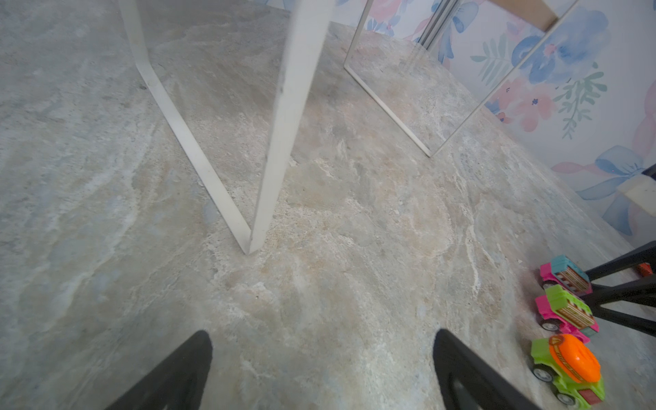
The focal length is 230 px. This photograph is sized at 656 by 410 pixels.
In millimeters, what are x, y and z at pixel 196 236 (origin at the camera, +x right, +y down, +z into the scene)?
(-85, 17, 154)

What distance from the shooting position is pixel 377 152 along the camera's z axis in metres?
0.287

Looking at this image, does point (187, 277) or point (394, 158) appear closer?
point (187, 277)

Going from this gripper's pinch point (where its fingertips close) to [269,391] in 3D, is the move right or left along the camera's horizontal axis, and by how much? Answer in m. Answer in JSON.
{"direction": "left", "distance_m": 0.029}

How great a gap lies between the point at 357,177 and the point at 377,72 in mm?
281

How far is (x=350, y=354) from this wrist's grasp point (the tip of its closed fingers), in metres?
0.071

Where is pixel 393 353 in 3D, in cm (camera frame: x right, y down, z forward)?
(4.9, 9.4, 16.2)

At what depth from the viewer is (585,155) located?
508 millimetres

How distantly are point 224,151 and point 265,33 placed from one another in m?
0.244

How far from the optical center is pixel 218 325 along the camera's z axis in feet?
0.435

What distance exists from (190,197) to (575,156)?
766 mm

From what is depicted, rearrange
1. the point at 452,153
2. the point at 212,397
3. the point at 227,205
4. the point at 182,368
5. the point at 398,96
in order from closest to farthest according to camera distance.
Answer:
1. the point at 182,368
2. the point at 212,397
3. the point at 227,205
4. the point at 452,153
5. the point at 398,96

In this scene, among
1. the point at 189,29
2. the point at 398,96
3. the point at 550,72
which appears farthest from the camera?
the point at 550,72

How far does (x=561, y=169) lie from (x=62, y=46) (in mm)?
862

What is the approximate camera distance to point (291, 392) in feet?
0.422

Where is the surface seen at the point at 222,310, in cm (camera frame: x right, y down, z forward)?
(-6.0, 5.6, 13.7)

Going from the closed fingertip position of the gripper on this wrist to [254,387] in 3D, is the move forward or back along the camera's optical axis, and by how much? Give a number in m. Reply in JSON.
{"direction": "forward", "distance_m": 0.030}

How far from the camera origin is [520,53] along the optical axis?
1.823 ft

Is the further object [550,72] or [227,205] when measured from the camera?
[550,72]

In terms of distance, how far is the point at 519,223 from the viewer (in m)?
0.327

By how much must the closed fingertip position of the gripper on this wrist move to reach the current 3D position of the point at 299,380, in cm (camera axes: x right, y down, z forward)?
(-1.3, 4.2, 3.9)

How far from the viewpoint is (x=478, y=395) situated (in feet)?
0.224

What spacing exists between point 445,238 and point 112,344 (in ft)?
0.902

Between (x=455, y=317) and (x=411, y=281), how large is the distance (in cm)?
4.7

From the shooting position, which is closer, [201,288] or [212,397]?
[212,397]

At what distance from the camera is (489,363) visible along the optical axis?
0.615 ft

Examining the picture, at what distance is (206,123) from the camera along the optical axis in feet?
0.685
